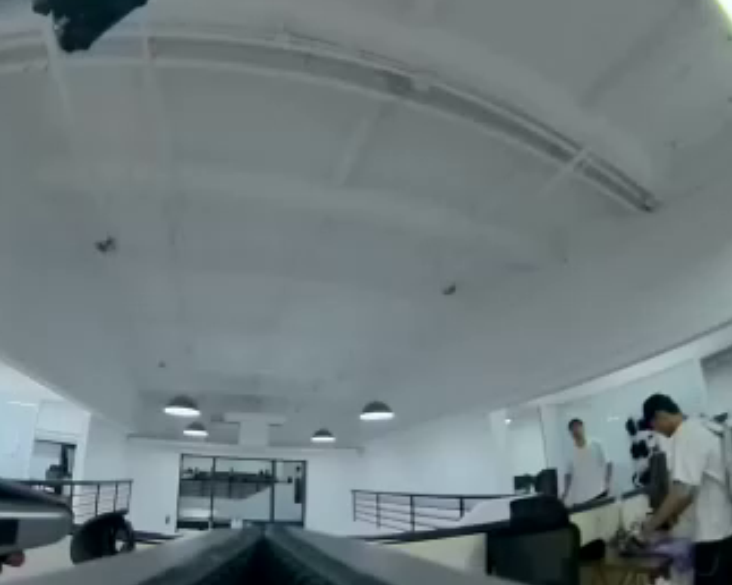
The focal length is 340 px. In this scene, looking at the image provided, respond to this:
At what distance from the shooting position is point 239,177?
2.783 meters

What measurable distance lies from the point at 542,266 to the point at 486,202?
4.885 ft

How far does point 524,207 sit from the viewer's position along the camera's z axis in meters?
3.503

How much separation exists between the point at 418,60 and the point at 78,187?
112.84 inches

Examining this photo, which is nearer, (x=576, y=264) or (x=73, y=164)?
(x=73, y=164)

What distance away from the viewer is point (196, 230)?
313.0 cm

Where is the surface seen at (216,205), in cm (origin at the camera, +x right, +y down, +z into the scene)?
(-133.1, -84.7, 295.1)

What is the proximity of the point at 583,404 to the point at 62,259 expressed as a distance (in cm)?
763.2

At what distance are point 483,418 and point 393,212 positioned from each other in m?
3.769

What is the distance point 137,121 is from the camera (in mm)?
2111

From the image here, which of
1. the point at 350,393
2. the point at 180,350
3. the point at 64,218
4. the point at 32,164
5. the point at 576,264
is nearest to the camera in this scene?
the point at 32,164

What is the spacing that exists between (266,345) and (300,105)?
12.367 feet

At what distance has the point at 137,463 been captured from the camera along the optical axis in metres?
5.453

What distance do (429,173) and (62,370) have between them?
15.431 ft

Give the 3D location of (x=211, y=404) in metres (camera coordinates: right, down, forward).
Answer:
(-3.320, 2.442, 6.675)

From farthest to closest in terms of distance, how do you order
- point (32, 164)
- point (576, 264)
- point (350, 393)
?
1. point (350, 393)
2. point (576, 264)
3. point (32, 164)

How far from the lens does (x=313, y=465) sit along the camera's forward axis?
751.6 cm

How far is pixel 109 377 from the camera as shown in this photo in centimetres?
435.8

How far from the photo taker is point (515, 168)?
3071 mm

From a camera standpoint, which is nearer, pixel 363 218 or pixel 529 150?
pixel 529 150

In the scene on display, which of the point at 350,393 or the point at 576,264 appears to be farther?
the point at 350,393

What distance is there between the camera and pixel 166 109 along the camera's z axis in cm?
212.6

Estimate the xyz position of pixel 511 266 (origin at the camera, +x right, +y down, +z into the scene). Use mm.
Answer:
(1782, -343, 4322)
